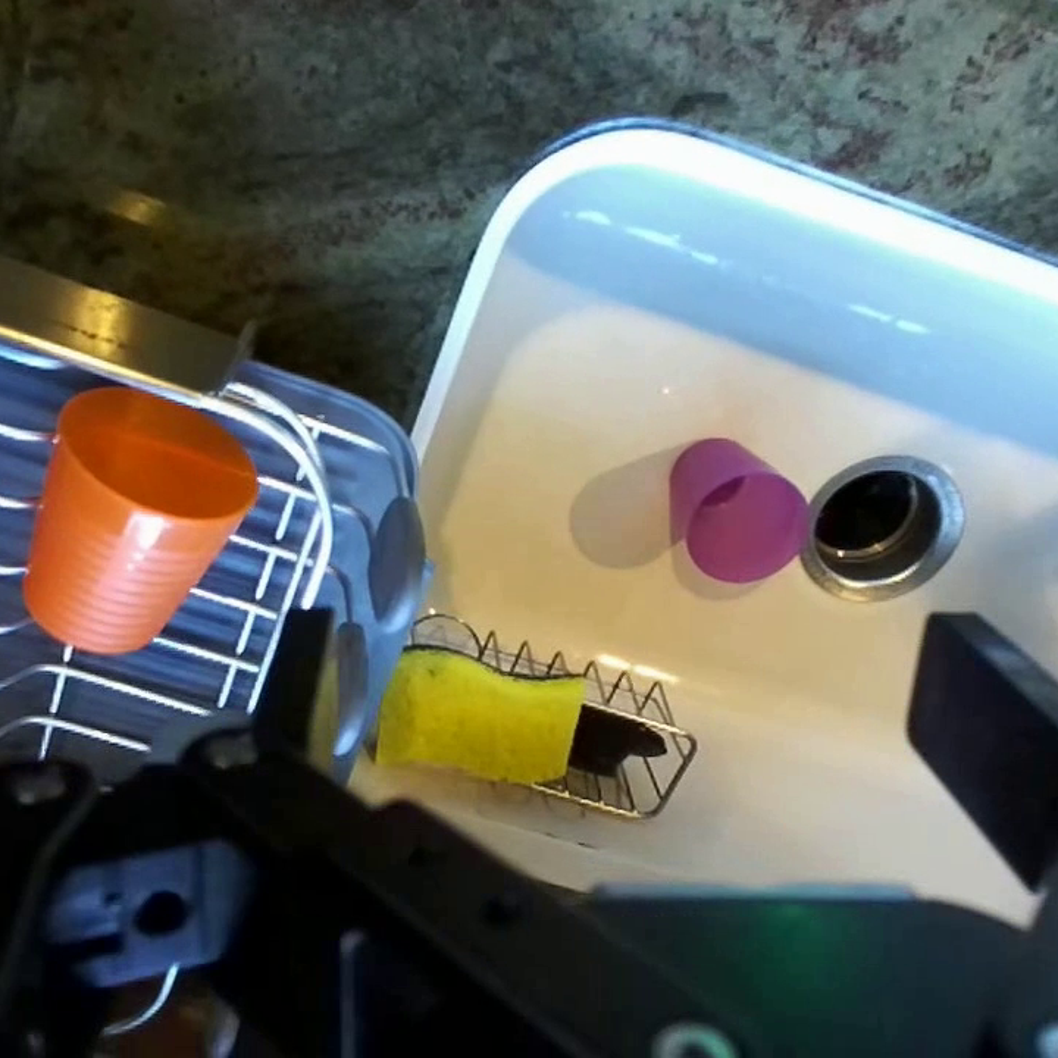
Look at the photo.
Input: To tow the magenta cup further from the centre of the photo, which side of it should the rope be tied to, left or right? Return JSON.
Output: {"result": "right"}
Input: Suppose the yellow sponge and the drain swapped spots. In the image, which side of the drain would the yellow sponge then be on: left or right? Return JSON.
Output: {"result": "right"}
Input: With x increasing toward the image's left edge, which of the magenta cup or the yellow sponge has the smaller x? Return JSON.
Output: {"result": "the magenta cup"}
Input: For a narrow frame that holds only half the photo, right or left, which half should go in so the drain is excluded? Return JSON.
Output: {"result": "left"}
